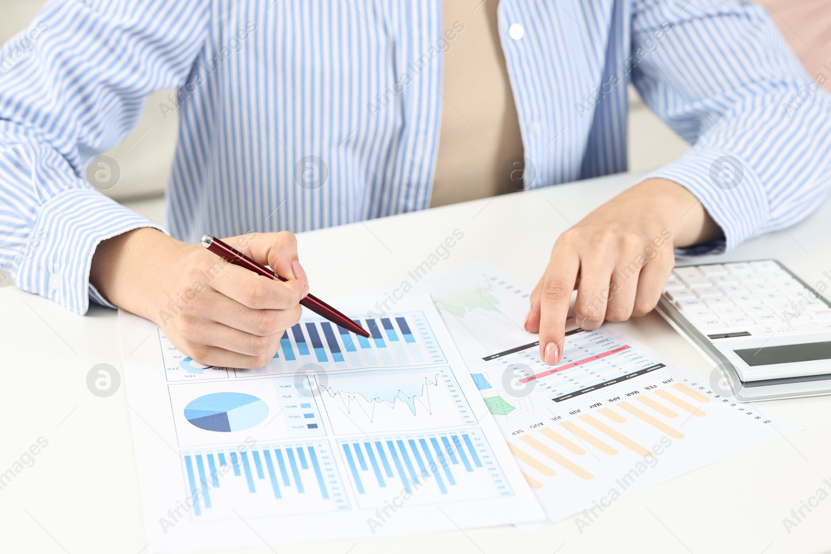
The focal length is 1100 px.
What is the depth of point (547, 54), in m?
1.084
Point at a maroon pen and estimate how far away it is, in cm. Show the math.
Pixel: (272, 275)
Endpoints: (202, 237), (368, 336)
Span in pixels = sqrt((368 - 202)^2 + (336 - 237)^2) = 193 px
True span ≈ 12.8 cm
Distance from the camera = focal length * true span / span in pixels = 1100 * 12.8 / 193 = 73.0 cm
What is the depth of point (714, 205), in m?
0.918
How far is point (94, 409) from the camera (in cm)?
68.9
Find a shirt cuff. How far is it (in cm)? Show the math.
Pixel: (73, 246)
Endpoints: (41, 294), (105, 196)
Span in pixels = sqrt((105 - 41)^2 + (294 - 196)^2) = 117 px
True span ≈ 8.6 cm
Distance from the camera = focal length * true span / span in pixels = 1100 * 8.6 / 117 = 80.9 cm
